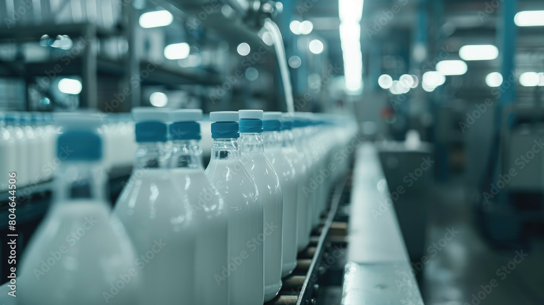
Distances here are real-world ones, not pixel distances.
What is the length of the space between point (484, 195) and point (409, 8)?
209 inches

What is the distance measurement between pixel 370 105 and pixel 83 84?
8502 mm

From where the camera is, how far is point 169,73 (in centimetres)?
455

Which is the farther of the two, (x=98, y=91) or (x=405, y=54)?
(x=405, y=54)

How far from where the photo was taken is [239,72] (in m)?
6.84

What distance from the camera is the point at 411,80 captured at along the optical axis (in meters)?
9.93

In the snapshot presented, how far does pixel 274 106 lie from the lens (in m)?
2.43

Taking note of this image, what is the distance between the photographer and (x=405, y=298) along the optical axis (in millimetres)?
958

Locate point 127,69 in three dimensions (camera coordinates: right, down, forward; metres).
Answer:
(-1.21, -0.69, 3.59)

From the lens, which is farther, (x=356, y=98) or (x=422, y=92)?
(x=356, y=98)

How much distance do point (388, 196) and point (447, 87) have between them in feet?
36.2

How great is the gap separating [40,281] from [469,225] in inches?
213

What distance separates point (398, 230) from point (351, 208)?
354 mm

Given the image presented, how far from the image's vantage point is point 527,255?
401 centimetres

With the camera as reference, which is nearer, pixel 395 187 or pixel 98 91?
pixel 395 187

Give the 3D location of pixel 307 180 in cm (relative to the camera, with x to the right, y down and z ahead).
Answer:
(9, 7, 105)

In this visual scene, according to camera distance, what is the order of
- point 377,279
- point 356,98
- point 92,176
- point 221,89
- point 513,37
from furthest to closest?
1. point 356,98
2. point 221,89
3. point 513,37
4. point 377,279
5. point 92,176

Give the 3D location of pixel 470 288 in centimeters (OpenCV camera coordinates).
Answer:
(153, 105, 329)

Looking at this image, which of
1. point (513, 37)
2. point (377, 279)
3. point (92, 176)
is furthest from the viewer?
point (513, 37)

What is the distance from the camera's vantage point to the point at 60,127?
371 mm

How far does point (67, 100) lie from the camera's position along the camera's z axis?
15.5ft

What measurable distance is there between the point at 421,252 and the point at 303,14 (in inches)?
108

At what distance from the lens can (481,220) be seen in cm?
461
